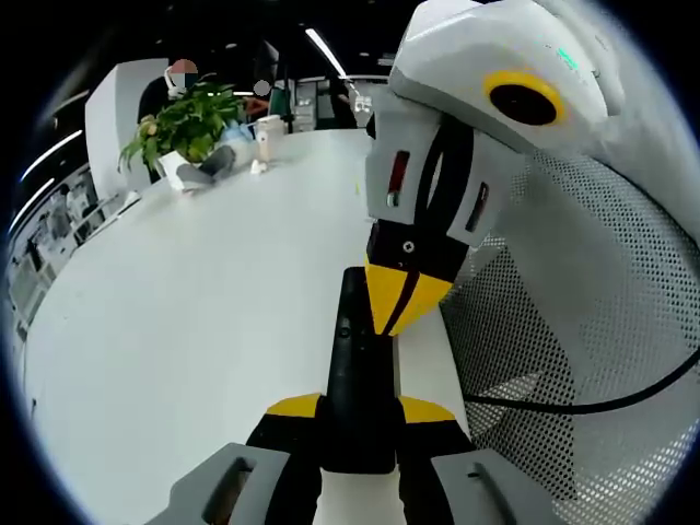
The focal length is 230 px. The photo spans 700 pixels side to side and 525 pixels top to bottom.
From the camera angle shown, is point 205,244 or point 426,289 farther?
point 205,244

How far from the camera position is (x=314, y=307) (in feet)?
0.57

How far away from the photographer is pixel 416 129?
0.259 ft

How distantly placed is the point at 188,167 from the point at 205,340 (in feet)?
1.48

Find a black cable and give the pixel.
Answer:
[591, 407]

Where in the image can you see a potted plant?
(186, 120)

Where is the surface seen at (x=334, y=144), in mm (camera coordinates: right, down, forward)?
(-103, -505, 732)

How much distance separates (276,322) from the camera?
16.3 centimetres

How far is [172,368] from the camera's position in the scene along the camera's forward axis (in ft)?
0.41

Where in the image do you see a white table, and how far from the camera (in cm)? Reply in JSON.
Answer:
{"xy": [197, 306], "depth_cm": 17.1}

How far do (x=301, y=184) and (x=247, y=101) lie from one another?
2442 millimetres

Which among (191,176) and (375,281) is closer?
(375,281)

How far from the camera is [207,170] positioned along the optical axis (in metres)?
0.45

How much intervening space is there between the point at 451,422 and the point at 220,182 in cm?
62.7

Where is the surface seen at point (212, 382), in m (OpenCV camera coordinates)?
(-0.101, 0.066, 0.122)

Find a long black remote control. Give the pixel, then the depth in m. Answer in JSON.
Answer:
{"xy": [356, 372], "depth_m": 0.112}

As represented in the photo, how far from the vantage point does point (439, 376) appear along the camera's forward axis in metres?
0.13

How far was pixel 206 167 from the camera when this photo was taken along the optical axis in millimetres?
448

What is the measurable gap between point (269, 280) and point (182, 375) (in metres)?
0.11

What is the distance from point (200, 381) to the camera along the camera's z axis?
12.1 cm

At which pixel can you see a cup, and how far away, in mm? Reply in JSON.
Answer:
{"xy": [268, 131], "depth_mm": 455}

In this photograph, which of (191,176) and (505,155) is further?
(191,176)
